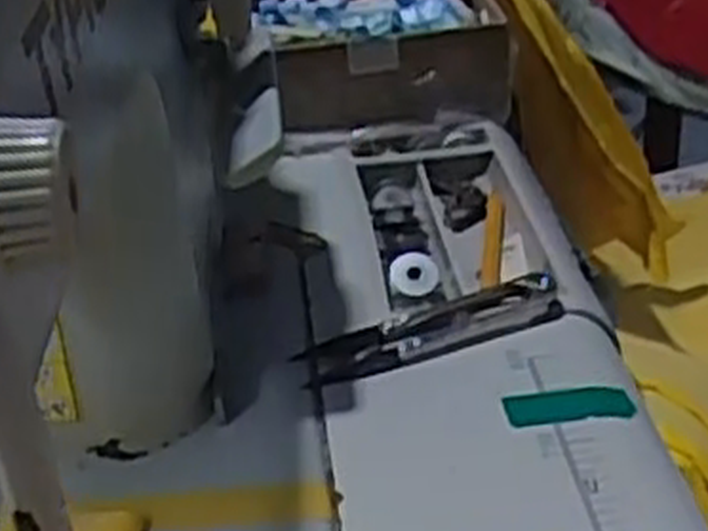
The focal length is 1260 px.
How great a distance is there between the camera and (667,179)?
131.5 centimetres

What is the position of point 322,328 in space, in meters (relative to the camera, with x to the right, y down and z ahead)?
(-0.012, 0.024, 0.474)

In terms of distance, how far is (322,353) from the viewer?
18.10 inches

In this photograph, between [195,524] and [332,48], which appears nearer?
[195,524]

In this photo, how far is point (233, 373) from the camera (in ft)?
1.464

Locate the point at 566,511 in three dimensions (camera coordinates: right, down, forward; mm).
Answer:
(64, 74, 380)

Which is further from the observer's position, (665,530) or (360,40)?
(360,40)

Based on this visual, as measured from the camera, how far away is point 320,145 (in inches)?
24.59

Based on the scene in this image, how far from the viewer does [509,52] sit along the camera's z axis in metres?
0.636

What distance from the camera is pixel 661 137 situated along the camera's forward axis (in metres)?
1.553

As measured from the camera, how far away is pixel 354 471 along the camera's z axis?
40.9cm

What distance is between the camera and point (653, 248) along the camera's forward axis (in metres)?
0.781

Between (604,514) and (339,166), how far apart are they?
28.1cm

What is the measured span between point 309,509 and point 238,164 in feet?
0.369

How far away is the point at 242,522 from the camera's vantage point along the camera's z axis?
39.8 cm

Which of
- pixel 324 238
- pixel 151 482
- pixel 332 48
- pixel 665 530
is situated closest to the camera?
pixel 665 530

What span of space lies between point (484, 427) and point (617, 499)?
5.5cm

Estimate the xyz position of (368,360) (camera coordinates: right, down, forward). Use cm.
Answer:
(0.5, 3.5, 46.0)

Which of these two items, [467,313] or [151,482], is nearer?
[151,482]

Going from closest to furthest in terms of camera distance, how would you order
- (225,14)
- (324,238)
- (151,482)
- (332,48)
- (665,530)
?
(665,530), (151,482), (225,14), (324,238), (332,48)

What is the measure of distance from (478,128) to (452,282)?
0.429ft

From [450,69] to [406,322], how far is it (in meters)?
0.205

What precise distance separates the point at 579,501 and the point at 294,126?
11.57 inches
